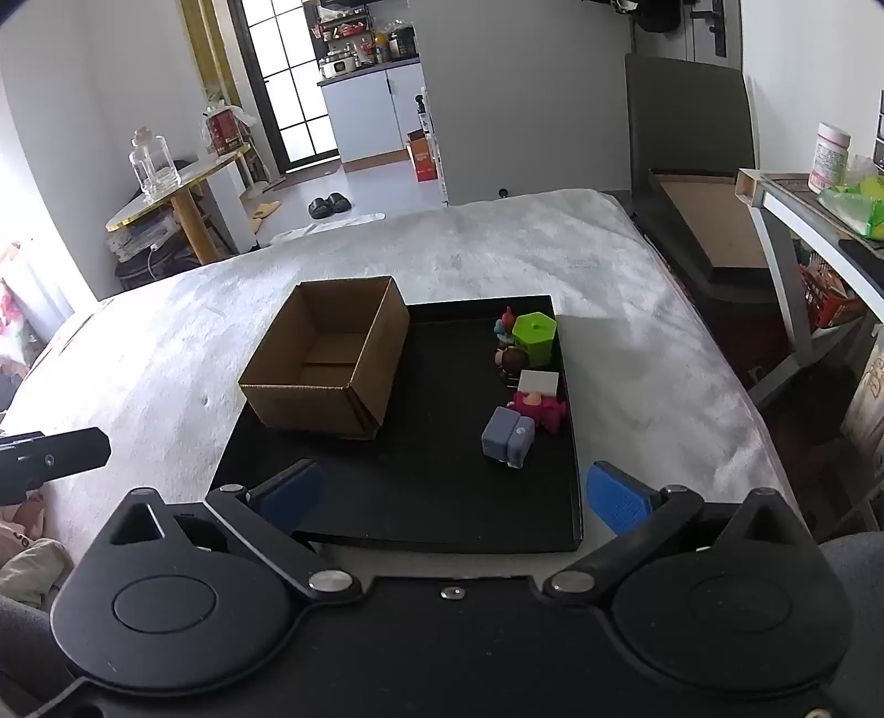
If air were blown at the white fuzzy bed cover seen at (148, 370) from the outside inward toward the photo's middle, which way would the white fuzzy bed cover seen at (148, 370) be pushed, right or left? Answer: right
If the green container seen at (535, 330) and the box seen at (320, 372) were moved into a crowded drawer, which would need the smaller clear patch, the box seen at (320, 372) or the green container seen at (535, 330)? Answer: the green container
